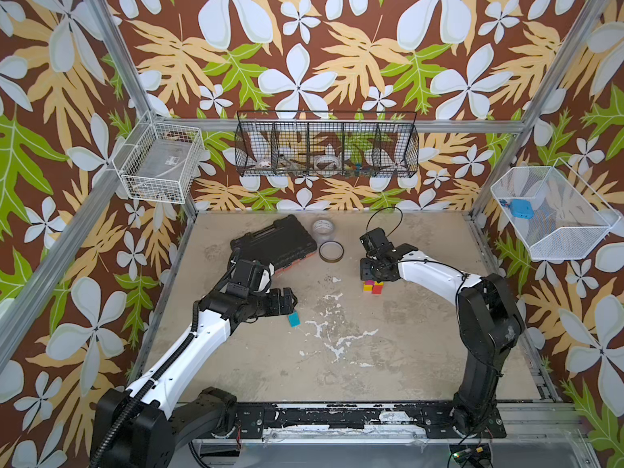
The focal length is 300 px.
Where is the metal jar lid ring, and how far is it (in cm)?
(329, 249), 110.5 cm
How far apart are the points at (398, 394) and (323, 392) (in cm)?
20.4
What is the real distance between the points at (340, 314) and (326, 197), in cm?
50.0
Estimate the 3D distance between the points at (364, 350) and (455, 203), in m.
0.749
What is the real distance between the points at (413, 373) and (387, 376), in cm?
7.5
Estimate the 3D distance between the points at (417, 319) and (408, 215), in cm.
46.0
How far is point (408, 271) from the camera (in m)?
0.655
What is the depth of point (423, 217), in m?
1.229
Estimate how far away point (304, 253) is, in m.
1.041
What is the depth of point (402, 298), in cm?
98.9
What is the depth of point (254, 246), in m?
1.058
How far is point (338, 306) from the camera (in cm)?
96.2
